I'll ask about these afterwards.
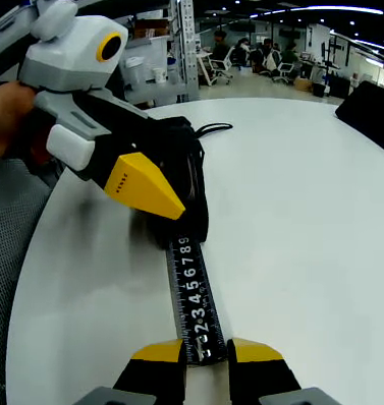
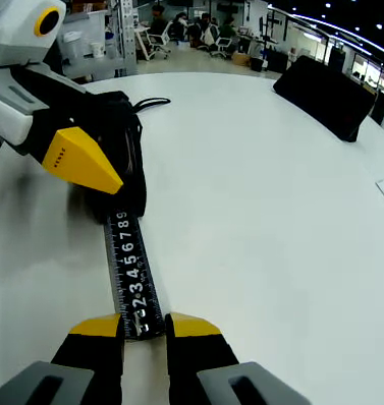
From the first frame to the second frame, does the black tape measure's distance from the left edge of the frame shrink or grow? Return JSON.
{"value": "shrink"}
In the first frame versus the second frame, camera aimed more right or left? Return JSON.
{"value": "left"}
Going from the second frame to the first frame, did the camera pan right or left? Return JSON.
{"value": "left"}
